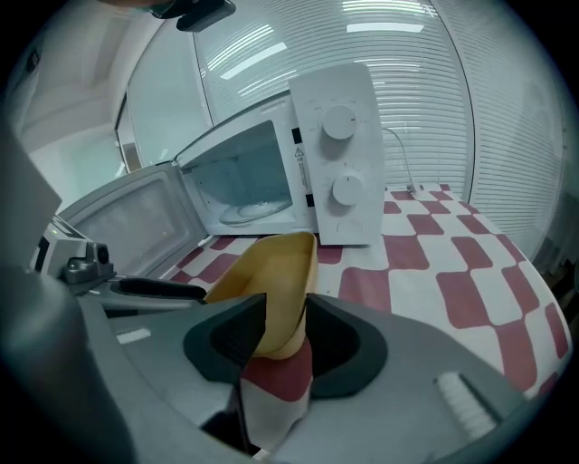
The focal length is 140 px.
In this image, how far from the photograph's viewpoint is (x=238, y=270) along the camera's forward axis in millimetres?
172

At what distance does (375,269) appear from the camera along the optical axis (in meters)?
0.176

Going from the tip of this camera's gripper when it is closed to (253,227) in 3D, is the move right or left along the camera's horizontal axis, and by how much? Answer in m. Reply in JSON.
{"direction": "left", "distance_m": 0.075}

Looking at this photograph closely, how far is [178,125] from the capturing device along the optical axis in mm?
594

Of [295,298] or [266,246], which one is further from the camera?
[266,246]

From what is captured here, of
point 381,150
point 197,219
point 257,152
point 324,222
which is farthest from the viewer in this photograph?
point 257,152

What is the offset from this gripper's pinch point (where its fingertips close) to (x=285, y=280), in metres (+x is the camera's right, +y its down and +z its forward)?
(0.001, 0.017, 0.073)

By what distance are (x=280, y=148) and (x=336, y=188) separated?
11.5cm

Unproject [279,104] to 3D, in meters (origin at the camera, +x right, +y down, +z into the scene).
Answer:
(-0.016, -0.187, 0.164)

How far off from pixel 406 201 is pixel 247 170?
0.572 metres

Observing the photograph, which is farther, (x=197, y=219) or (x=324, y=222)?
(x=197, y=219)

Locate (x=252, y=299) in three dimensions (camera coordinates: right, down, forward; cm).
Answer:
(-2.7, 5.2, 9.3)

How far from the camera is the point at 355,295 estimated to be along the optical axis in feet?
0.499

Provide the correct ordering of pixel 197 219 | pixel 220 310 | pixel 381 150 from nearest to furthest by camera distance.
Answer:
pixel 220 310
pixel 381 150
pixel 197 219

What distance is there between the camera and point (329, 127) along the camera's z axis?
0.412ft

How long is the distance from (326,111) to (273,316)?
24.7cm

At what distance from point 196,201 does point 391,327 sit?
44.7 cm

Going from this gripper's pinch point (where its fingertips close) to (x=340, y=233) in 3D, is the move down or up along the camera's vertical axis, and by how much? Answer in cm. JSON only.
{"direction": "up", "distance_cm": 4.6}

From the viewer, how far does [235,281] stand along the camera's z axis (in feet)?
0.537

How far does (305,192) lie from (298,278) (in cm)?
13.7

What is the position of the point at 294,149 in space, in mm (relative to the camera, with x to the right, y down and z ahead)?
(8, -122, 195)

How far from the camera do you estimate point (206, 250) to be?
34.1cm

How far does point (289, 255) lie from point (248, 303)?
13.3 centimetres

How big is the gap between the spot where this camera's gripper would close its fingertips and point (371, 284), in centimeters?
12.9

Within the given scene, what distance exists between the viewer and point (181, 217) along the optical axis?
0.307m

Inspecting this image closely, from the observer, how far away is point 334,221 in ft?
0.649

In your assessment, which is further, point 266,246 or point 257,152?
point 257,152
